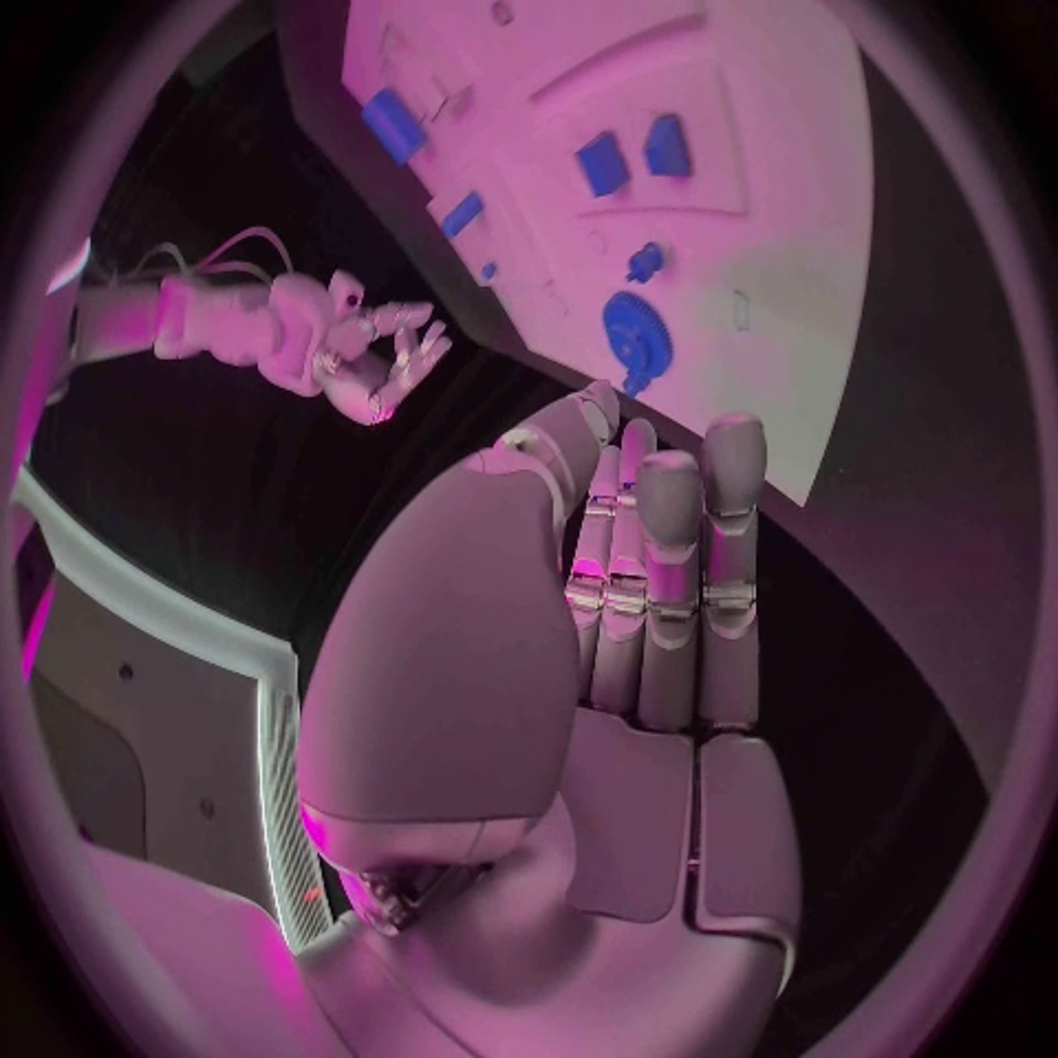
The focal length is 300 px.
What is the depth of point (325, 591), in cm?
143.1
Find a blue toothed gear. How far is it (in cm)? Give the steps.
Pixel: (640, 340)
Edges: (624, 291), (651, 379)
Size in pixels = √((651 − 624)² + (379 − 291)²) = 92 px
True size ≈ 6.0 cm
Distance = focal length × true size / size in pixels = 300 × 6.0 / 92 = 19.6 cm
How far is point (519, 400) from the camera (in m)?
0.937
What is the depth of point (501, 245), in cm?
23.9
